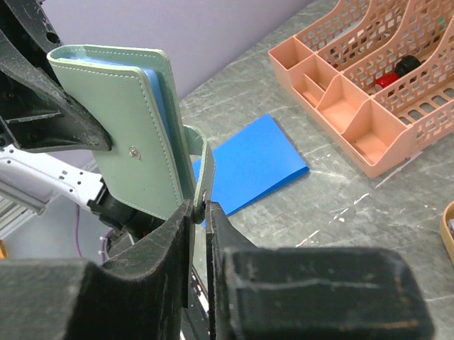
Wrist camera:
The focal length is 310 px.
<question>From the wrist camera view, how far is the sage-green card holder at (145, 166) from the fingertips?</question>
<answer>2 inches</answer>
